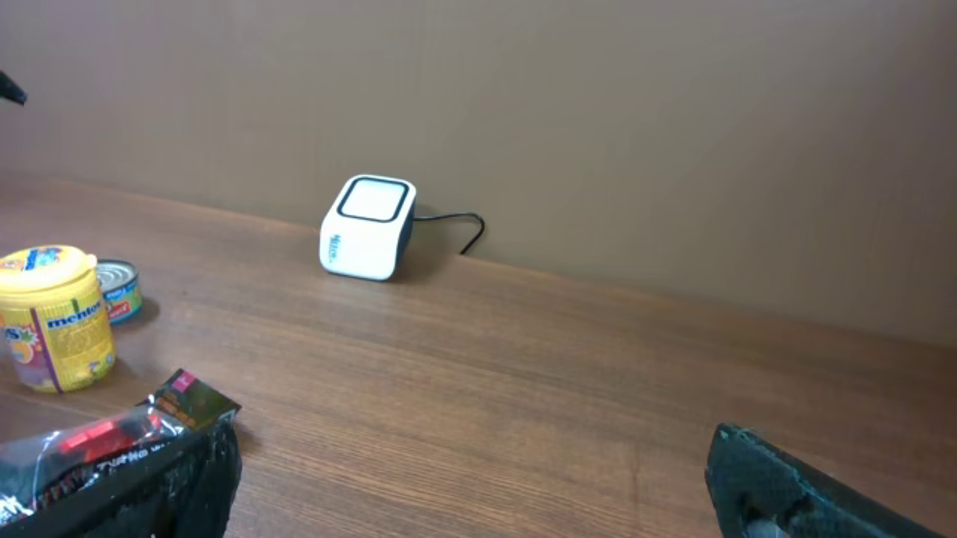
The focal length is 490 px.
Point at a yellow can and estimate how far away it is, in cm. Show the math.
Position in the image: (54, 322)
Edge pixels: (39, 247), (68, 390)
Span in pixels = √((68 − 39)² + (390 − 247)²) = 146 px
Real span ≈ 10.2 cm
Distance from the camera = focal length × real span / span in pixels = 490 × 10.2 / 146 = 34.2 cm
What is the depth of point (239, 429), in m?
0.332
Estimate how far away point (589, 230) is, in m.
0.617
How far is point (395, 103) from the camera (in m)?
0.605
